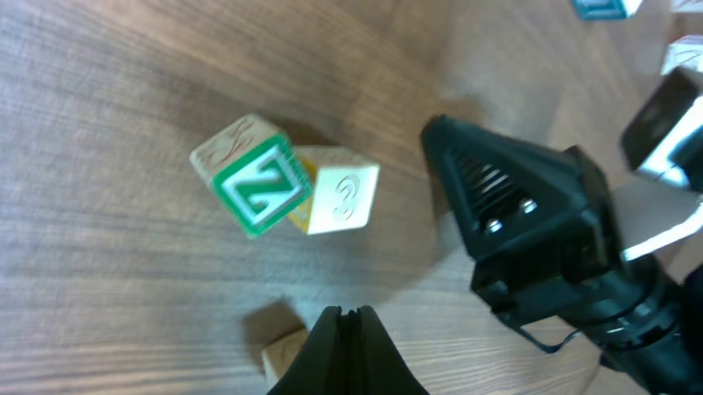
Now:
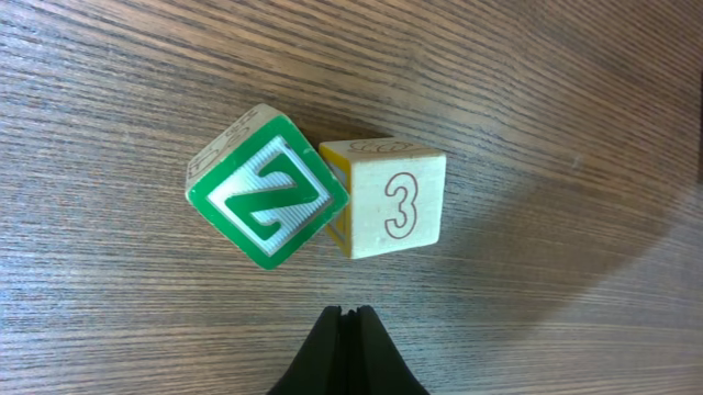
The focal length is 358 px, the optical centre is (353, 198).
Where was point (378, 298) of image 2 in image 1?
[313, 266]
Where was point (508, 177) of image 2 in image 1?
[414, 183]
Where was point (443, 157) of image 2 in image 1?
[376, 168]
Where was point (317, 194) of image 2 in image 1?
[294, 187]
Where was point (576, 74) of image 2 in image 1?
[466, 115]
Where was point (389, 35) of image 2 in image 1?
[346, 75]
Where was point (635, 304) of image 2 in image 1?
hidden
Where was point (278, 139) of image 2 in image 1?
[275, 148]
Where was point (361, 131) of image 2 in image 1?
[318, 138]
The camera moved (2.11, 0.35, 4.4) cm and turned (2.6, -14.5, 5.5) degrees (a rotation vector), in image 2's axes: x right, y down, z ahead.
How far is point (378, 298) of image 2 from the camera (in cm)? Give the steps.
Match in image 1: (313, 266)
Lens distortion: small
Corrected for the turn = (313, 266) rotated by (-2.6, 14.5, -5.5) degrees = (412, 283)
Shift in x = 412 - 378 = 34 px
Pixels from centre = 412 - 353 = 59 px
Depth = (focal length * move right - pixels from centre * move ahead) / shift = (358 * 2.11 - 59 * 4.4) / 34 = (755.38 - 259.6) / 34 = 495.78 / 34 = 14.6 cm
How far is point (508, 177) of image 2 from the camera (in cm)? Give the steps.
Match in image 1: (414, 183)
Lens distortion: small
Corrected for the turn = (414, 183) rotated by (-2.6, 14.5, -5.5) degrees = (512, 188)
Shift in y = 188 - 177 = 11 px
Pixels from centre = 188 - 198 = -10 px
Depth = (focal length * move down - pixels from centre * move ahead) / shift = (358 * 0.35 - (-10) * 4.4) / 11 = (125.3 - (-44)) / 11 = 169.3 / 11 = 15.4 cm
